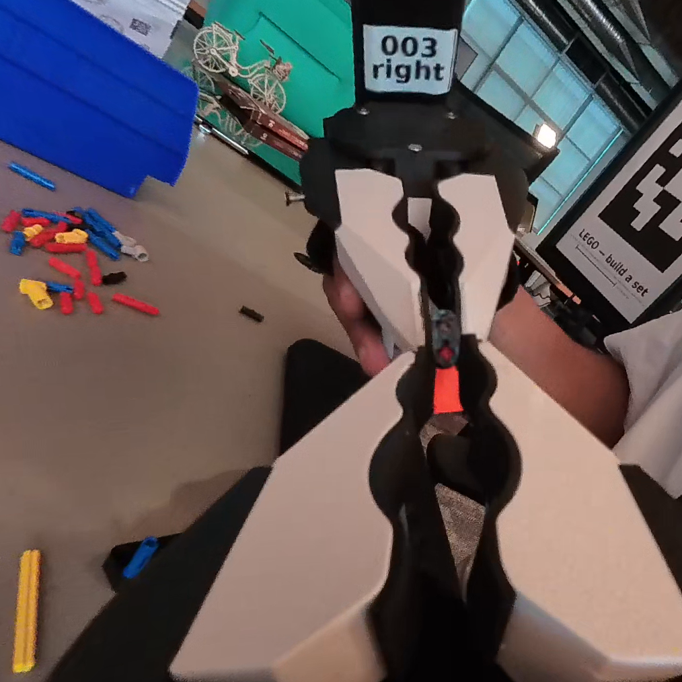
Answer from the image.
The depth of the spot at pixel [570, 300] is 0.75 m.
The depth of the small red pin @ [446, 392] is 0.14 m.
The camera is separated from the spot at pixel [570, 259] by 0.75 m.
